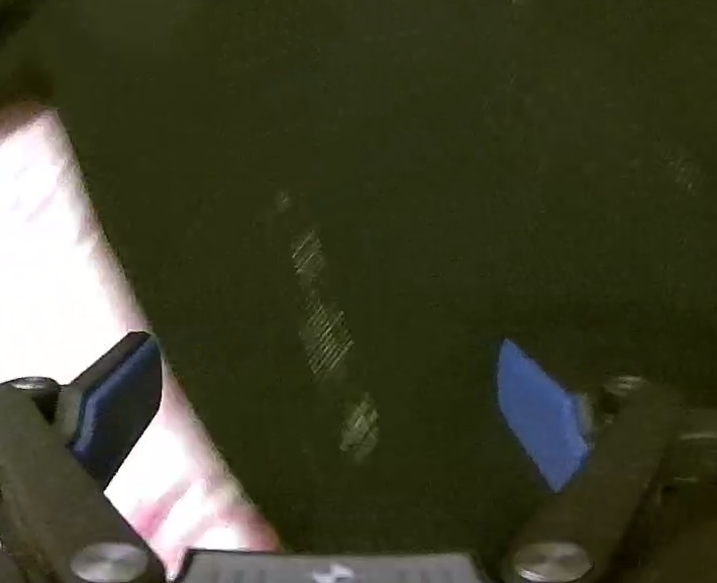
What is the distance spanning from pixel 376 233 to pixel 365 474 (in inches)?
4.28

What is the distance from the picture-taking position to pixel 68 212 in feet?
1.247

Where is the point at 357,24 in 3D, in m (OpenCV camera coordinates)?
(0.000, -0.136, 0.366)

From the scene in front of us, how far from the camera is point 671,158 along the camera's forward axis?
1.076 feet

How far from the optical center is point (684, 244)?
0.318m

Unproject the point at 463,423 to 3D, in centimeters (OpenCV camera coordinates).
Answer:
(4.5, 5.8, 31.7)

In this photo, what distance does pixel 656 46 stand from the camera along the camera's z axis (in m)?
0.337

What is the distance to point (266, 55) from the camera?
36.9 centimetres

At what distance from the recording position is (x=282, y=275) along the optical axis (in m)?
0.344

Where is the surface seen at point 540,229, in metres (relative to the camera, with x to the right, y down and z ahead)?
(0.083, -0.027, 0.331)

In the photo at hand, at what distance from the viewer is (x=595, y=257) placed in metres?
0.325

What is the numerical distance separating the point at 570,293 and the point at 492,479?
88 mm

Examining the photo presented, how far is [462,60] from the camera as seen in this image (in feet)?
1.158

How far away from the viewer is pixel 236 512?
0.329 meters

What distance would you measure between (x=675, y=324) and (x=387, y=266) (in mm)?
133

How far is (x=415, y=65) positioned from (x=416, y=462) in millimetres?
189

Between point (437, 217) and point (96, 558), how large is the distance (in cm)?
28.6

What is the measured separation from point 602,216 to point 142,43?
257 millimetres
